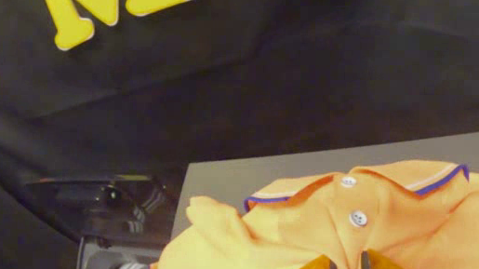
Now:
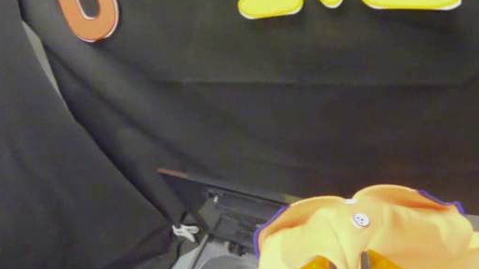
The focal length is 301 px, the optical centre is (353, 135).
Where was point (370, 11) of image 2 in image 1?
[139, 19]
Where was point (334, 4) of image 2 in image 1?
[113, 22]
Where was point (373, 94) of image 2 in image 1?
[167, 87]
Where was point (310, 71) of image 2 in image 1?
[117, 80]
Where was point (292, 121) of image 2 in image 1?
[124, 126]
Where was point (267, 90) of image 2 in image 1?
[98, 105]
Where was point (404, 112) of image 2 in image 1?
[197, 96]
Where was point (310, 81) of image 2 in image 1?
[121, 89]
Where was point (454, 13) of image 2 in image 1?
out of view
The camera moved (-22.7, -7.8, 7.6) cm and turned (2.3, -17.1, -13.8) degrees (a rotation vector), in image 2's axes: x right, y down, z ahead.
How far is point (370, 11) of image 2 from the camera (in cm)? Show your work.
Match in image 1: (139, 19)
Lens distortion: too large to triangulate
Depth: about 44.9 cm
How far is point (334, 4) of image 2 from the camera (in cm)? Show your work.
Match in image 1: (113, 22)
Lens distortion: too large to triangulate
Depth: about 44.4 cm
